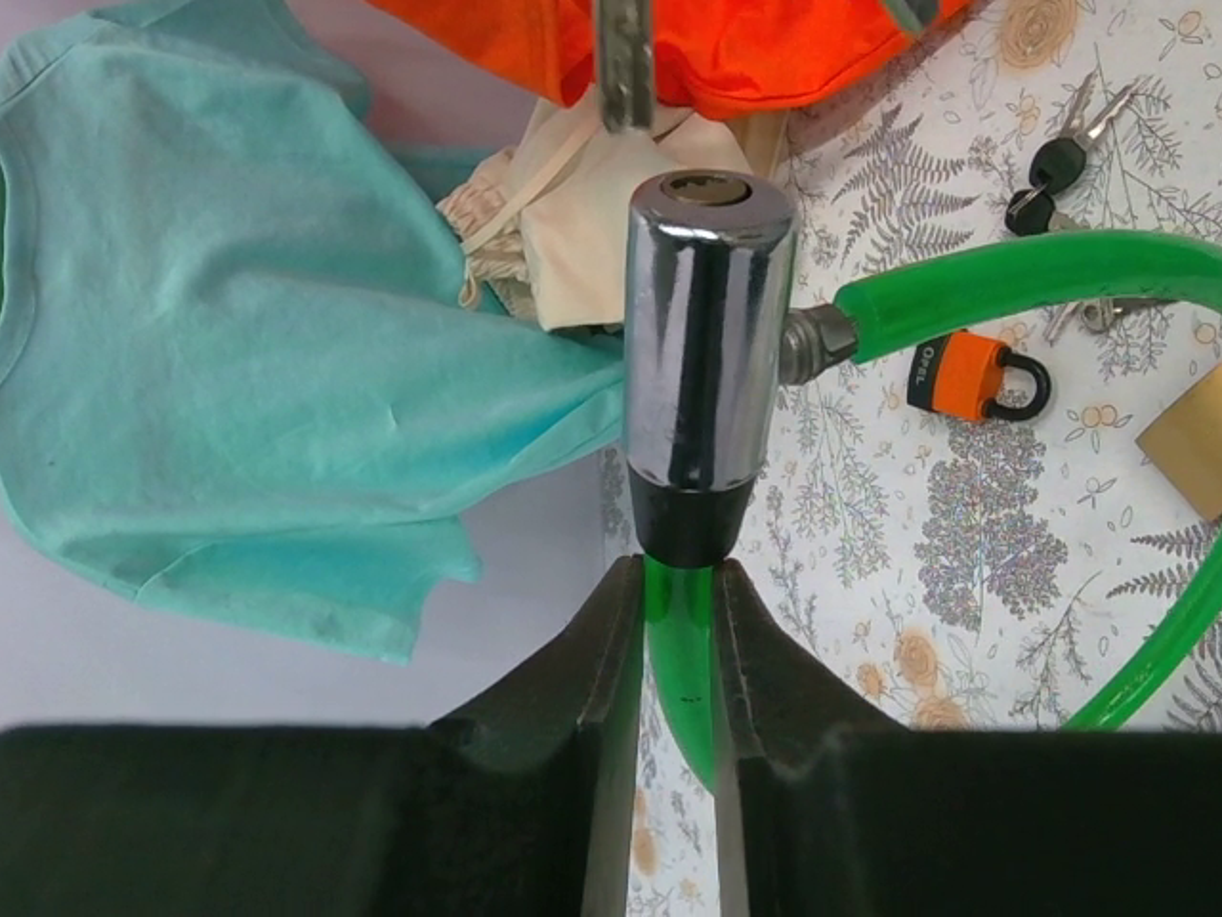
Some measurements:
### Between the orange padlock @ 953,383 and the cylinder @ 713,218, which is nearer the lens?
the cylinder

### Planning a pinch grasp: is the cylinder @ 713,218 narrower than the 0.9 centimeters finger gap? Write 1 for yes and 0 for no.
0

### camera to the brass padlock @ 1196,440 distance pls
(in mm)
323 millimeters

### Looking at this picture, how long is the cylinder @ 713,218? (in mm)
59 millimeters

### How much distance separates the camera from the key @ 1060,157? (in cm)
37.7 centimeters

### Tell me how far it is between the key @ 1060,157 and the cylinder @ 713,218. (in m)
0.346 meters

